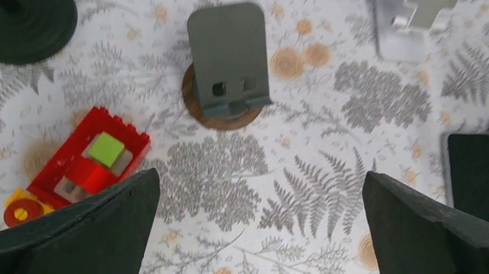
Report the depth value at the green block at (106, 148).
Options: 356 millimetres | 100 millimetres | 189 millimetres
356 millimetres
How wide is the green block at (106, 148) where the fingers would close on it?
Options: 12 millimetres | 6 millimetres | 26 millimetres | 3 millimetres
26 millimetres
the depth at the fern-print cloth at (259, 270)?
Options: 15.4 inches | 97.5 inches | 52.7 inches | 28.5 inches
15.4 inches
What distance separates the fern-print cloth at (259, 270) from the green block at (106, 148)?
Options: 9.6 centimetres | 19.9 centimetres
19.9 centimetres
